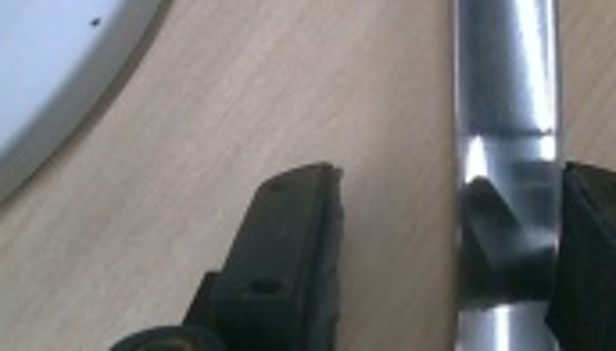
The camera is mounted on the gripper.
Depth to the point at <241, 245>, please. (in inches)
Depth: 3.2 in.
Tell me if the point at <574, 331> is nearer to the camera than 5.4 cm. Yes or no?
no
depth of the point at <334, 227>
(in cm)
Roughly 9.3 cm from the viewpoint.
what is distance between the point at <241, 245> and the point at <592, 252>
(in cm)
My estimate is 3.9 cm.
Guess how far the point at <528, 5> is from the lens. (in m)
0.106 m.
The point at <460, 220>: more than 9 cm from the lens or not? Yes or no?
yes
